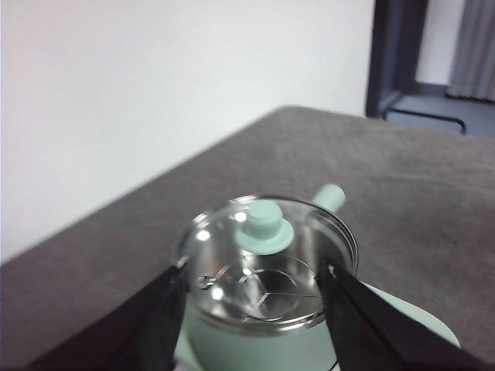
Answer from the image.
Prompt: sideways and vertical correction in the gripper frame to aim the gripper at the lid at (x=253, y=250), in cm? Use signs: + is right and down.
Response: -0.1, 7.9

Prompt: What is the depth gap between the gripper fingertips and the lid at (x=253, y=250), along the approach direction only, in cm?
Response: 14.5

